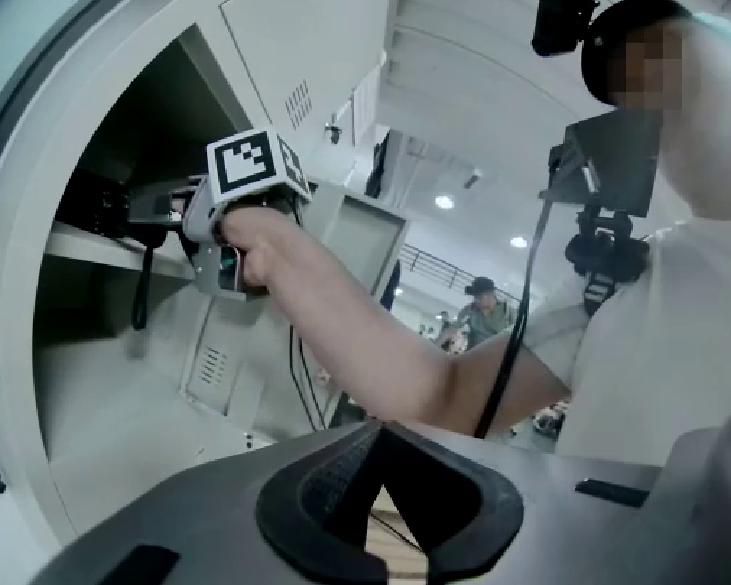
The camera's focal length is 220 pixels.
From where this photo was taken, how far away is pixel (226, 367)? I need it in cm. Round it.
Estimated at 30 cm.
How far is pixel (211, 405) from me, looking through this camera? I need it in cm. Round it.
The camera is 29 cm from pixel (211, 405).
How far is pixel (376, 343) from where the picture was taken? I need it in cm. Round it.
That's 20 cm.
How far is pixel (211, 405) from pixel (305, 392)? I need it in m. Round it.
My estimate is 0.17 m.
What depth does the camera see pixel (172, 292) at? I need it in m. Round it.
0.32 m, roughly.
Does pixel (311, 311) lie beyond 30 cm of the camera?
no
